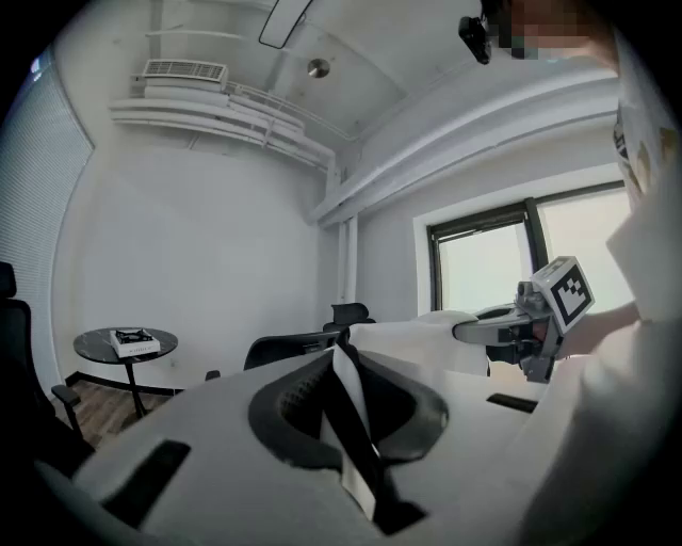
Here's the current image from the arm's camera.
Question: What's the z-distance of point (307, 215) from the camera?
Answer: It's 206.4cm away.

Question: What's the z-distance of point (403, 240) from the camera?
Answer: It's 146.2cm away.

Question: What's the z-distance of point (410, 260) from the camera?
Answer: It's 138.0cm away.

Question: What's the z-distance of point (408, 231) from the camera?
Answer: It's 142.0cm away.

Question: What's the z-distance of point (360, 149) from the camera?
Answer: It's 181.5cm away.

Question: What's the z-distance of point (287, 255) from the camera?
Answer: It's 186.1cm away.

